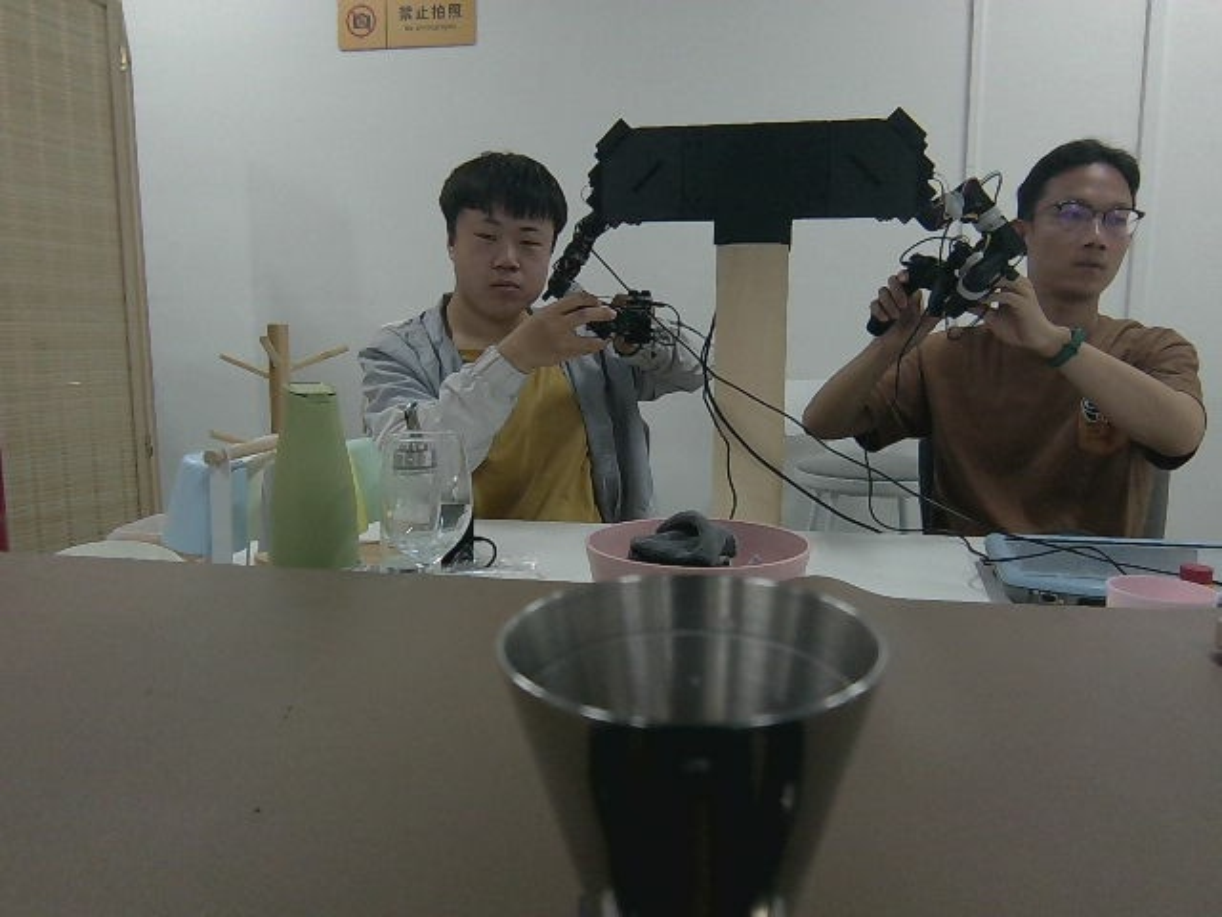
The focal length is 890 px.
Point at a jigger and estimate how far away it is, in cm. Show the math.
Position in the image: (663, 826)
Endpoints: (531, 746), (850, 746)
Apparent size = 850 - 531 = 319 px
Actual size ~ 8.6 cm
Distance = focal length * actual size / apparent size = 890 * 8.6 / 319 = 24.0 cm
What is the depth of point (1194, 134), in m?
2.220
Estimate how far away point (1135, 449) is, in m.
1.428
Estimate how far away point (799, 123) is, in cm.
111.0
